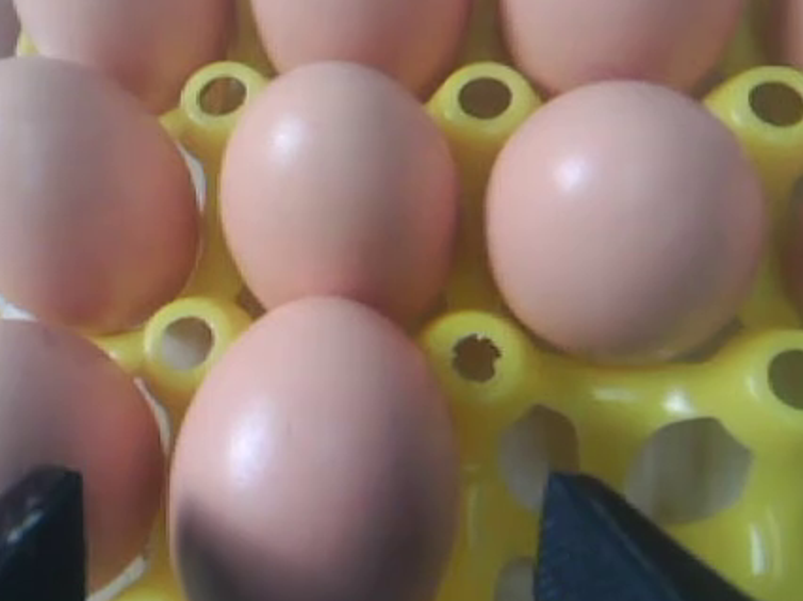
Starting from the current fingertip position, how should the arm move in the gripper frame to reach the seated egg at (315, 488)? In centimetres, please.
Left: 0.0 cm, up: 0.9 cm and back: 0.4 cm.
